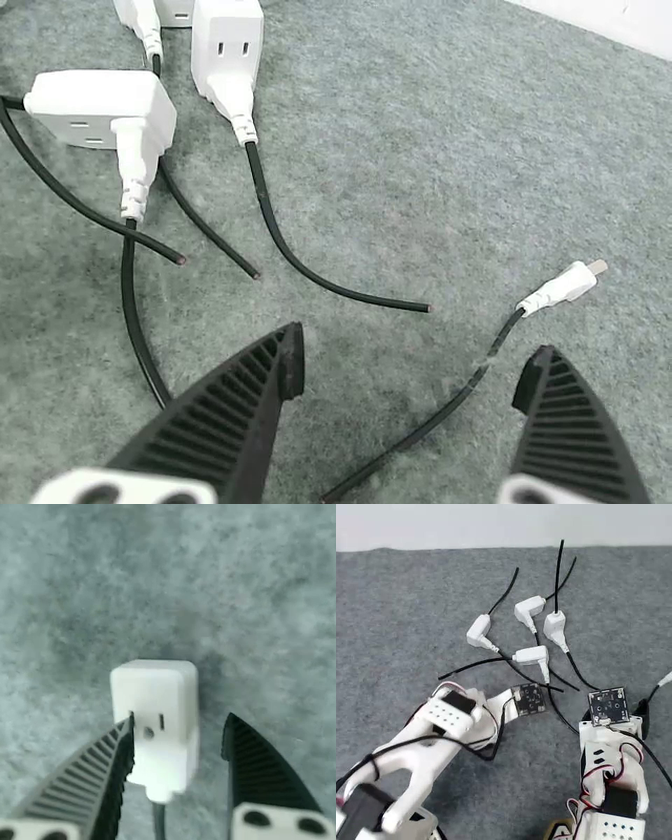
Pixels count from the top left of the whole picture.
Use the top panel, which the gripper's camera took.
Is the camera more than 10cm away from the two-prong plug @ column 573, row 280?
Yes
